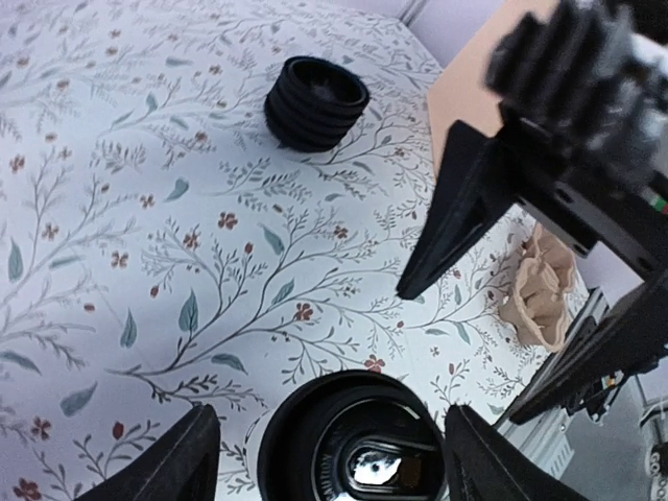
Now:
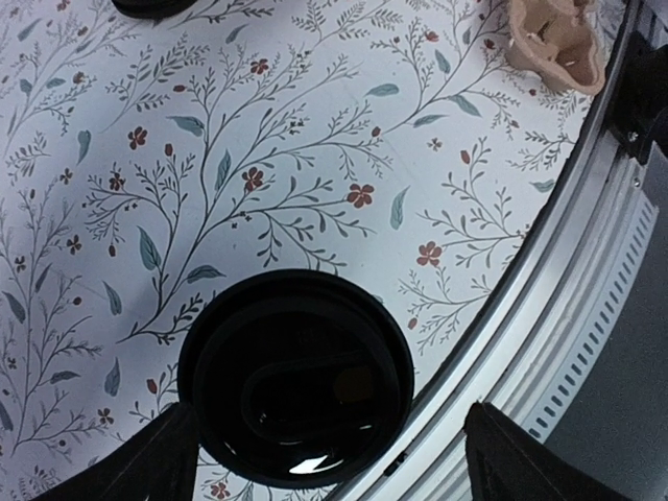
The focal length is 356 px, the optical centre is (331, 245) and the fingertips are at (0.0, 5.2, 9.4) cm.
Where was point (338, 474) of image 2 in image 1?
out of view
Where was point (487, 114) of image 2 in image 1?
[474, 344]
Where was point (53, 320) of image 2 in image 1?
[49, 306]
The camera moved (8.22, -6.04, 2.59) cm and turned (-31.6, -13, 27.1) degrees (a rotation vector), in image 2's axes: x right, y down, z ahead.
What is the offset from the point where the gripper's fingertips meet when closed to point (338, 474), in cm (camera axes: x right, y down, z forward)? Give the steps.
Same point in image 1: out of view, so can't triangulate
Depth: about 11.0 cm
Right of the camera: about 0.3 cm
Down from the camera: about 8.2 cm
Offset = (right, down, depth) - fingertips = (0.3, 8.2, 11.0) - (0.0, 5.2, 9.4) = (0.3, 3.0, 1.6) cm
Would closing now pinch that exact spot? no
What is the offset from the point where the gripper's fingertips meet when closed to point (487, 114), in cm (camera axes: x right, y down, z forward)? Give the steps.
Same point in image 1: (474, 344)
Lens distortion: large, but it has little effect on this depth
Corrected for the turn = (474, 344) rotated by (31.6, 13, -27.1) degrees = (576, 33)
Parallax in x = 576 - 487 = 89 px
Pixels from centre = 576 - 331 = 245 px
Depth = (focal length * move right - pixels from centre * move ahead) / parallax = (356 * 8.22 - 245 * 2.59) / 89 = (2926.32 - 634.55) / 89 = 2291.77 / 89 = 25.8 cm
Right of the camera: about 12.8 cm
Down from the camera: about -10.7 cm
Offset = (right, down, depth) - fingertips = (12.8, -10.7, 25.8) - (0.0, 5.2, 9.4) = (12.8, -15.9, 16.4) cm
Would closing now pinch that exact spot? no
